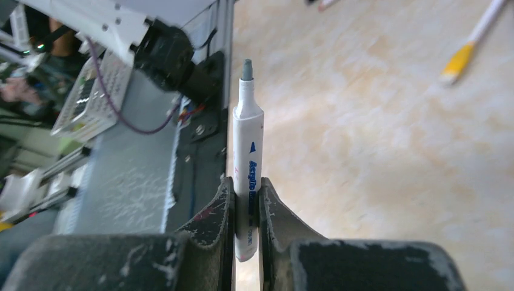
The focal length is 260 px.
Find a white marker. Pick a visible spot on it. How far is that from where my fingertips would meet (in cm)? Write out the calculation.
Where the fingertips would meet: pixel (250, 183), depth ≈ 14.9 cm
White marker: pixel (246, 113), depth ≈ 9.5 cm
Ahead = object depth - fingertip depth = 9.5 - 14.9 = -5.4 cm
Right of the fingertips ≈ 0.0 cm
Down from the fingertips ≈ -3.3 cm
Straight-line distance = sqrt(ahead^2 + right^2 + down^2) = sqrt((-5.4)^2 + 0.0^2 + (-3.3)^2) = 6.3 cm
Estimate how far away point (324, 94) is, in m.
0.339
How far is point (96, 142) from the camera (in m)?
0.740
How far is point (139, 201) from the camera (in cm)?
48.6
